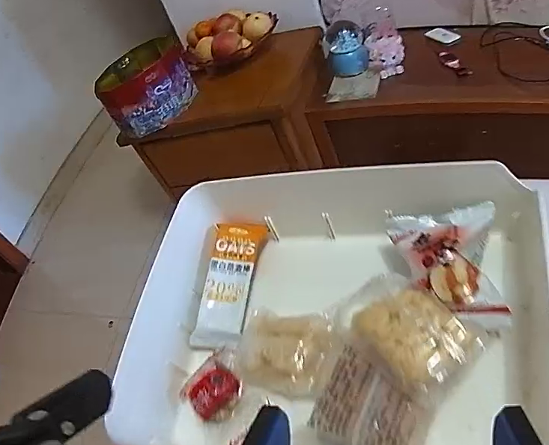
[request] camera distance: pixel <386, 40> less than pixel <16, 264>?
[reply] yes
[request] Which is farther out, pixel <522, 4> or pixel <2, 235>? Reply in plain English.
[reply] Pixel <2, 235>.
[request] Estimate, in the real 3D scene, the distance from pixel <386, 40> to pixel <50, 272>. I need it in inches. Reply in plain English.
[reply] 61.3 in
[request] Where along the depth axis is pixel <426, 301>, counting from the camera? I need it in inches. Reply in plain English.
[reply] Around 11.7 in.
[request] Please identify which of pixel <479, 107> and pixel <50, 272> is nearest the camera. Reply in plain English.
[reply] Pixel <479, 107>, by the look of it.
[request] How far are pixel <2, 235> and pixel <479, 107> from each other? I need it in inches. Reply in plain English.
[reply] About 75.6 in, straight-line.
